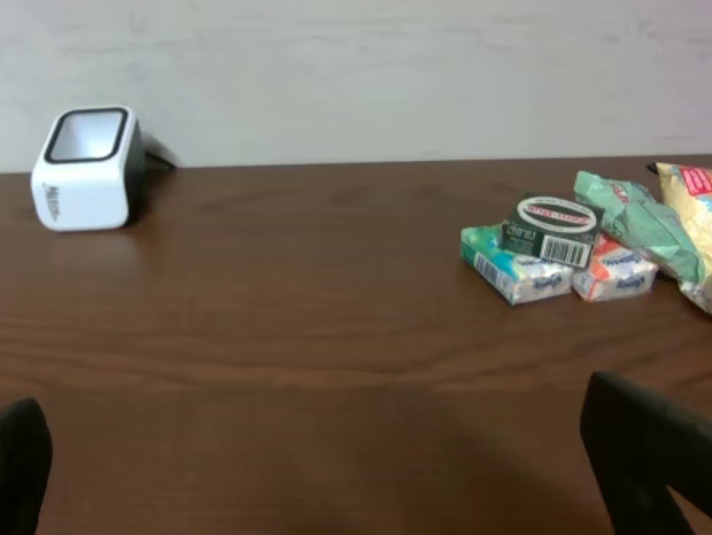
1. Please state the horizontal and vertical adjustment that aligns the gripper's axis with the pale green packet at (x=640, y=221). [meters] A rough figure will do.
Shift 0.26 meters to the right and 0.08 meters down.
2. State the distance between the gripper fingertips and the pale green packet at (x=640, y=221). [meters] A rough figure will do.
0.40 meters, roughly.
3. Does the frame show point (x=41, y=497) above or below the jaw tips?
In the frame, point (x=41, y=497) is below the jaw tips.
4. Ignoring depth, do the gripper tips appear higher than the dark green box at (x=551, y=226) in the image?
No.
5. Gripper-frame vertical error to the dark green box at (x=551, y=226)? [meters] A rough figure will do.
In the gripper frame, the vertical correction needed to align with the dark green box at (x=551, y=226) is 0.07 meters down.
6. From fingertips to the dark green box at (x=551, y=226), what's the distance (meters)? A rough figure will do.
I estimate 0.34 meters.
